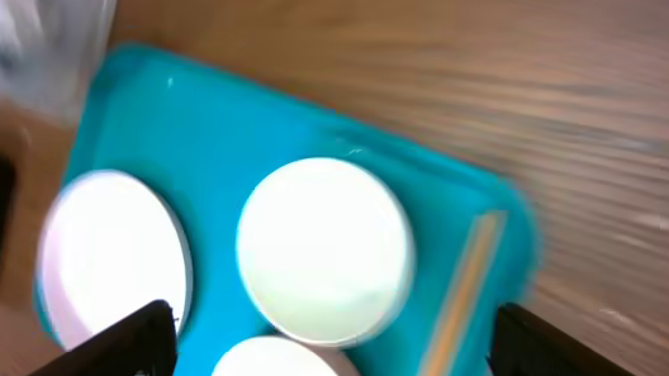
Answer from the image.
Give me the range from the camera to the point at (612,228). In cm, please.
The point at (612,228) sits about 24.8 centimeters away.
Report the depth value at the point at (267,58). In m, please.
It's about 0.336 meters away.
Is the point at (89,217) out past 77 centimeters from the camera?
No.
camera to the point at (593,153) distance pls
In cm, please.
Roughly 25.1 centimeters from the viewpoint.
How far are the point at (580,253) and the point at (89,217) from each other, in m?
Straight line: 0.413 meters.
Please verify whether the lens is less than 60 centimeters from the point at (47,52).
Yes.
